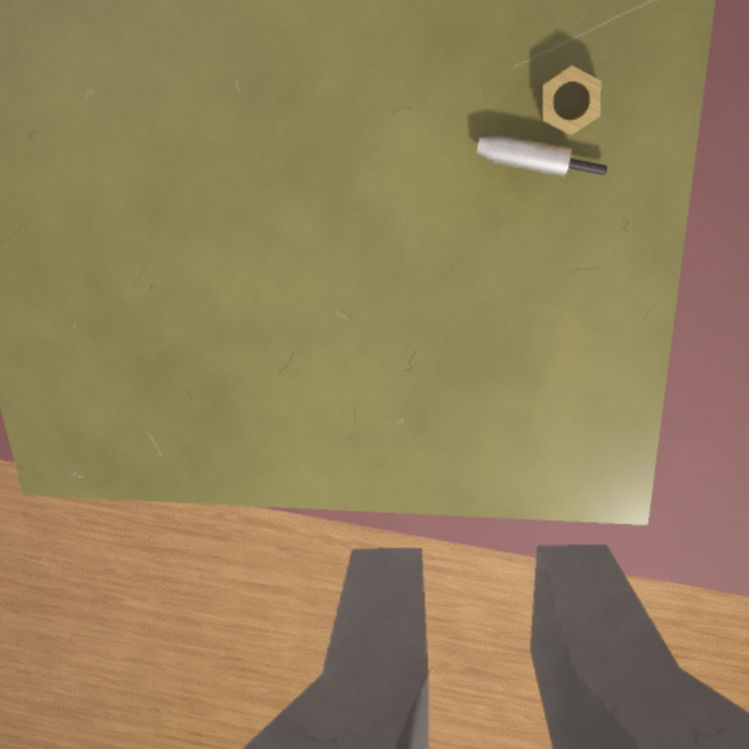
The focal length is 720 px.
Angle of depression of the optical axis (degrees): 66
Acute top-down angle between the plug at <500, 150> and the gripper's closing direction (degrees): 11
